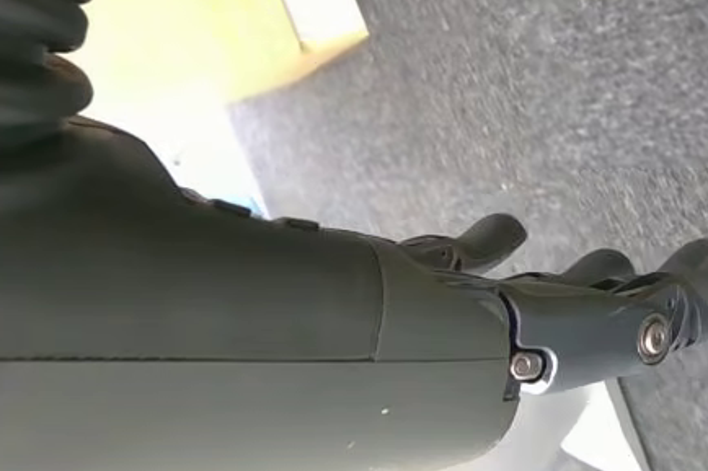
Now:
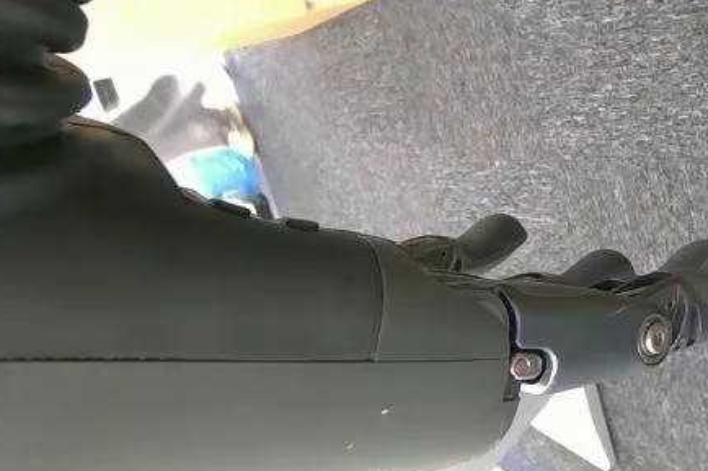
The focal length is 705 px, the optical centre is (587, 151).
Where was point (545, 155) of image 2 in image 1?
[551, 173]
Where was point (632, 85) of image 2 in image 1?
[631, 91]
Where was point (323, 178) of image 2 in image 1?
[333, 222]
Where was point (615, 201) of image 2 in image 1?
[626, 210]
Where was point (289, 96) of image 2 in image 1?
[292, 144]
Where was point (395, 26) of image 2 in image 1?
[391, 62]
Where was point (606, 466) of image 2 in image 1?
out of view
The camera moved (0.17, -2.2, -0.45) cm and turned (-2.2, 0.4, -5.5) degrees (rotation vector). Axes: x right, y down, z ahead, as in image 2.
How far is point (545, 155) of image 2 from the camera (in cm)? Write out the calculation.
In image 1: (551, 173)
Lens distortion: small
Corrected for the turn = (551, 173) rotated by (2.2, -0.4, 5.5) degrees = (545, 142)
Parallax in y = 142 - 155 = -13 px
Pixels from centre = 142 - 151 = -9 px
Depth = (focal length * move down - pixels from centre * move ahead) / parallax = (705 * (-2.2) - (-9) * (-0.45)) / (-13) = (-1551 - 4.05) / (-13) = -1555.05 / (-13) = 119.6 cm
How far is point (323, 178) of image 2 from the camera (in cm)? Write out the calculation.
In image 1: (333, 222)
Lens distortion: small
Corrected for the turn = (333, 222) rotated by (2.2, -0.4, 5.5) degrees = (324, 170)
Parallax in y = 170 - 178 = -8 px, too small to triangulate
Estimated depth ≈ 222.2 cm
